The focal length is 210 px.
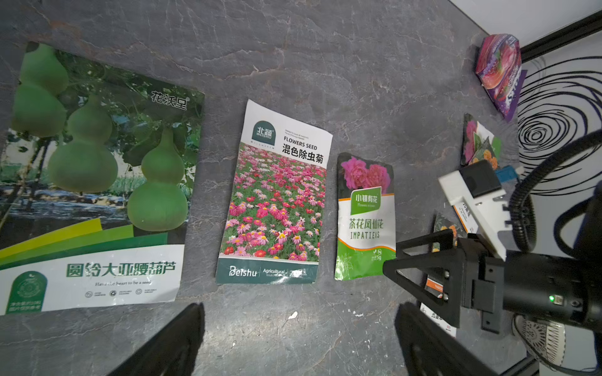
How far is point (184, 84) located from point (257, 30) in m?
0.100

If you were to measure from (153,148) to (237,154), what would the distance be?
0.229ft

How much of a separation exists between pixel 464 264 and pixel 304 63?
261mm

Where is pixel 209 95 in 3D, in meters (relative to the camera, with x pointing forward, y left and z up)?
(0.204, 0.086, 0.086)

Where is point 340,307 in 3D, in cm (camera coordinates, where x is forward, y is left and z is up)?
(26.2, -5.1, -13.7)

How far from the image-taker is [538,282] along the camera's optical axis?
18.8cm

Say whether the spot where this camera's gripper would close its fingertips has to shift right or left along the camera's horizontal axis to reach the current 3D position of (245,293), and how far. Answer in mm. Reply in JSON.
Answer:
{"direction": "left", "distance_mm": 53}

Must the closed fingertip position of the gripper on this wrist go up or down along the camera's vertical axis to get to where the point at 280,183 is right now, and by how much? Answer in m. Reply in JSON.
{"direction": "up", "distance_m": 0.057}

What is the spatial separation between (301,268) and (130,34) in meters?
0.257

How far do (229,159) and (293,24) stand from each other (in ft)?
0.569

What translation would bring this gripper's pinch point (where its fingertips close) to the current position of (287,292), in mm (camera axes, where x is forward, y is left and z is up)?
(136, 12, -55)

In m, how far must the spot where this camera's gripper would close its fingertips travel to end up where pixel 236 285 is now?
0.132

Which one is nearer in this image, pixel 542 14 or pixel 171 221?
pixel 171 221

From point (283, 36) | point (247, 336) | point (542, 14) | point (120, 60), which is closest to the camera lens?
point (120, 60)

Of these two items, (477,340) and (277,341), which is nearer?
(277,341)

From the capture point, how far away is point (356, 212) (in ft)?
0.900

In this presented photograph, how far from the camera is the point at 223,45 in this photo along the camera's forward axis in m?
0.212

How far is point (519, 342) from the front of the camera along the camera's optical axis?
48.5 centimetres

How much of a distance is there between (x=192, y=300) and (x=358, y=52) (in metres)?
0.348

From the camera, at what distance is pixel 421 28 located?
0.372 meters

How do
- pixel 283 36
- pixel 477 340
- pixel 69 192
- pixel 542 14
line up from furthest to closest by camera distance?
pixel 542 14
pixel 477 340
pixel 283 36
pixel 69 192

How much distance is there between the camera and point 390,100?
0.324 m

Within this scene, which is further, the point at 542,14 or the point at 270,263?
the point at 542,14

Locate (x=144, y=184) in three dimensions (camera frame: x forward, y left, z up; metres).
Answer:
(0.173, 0.127, 0.005)

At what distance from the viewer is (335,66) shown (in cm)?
27.8

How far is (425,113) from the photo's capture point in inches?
14.32

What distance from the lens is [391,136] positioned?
322 mm
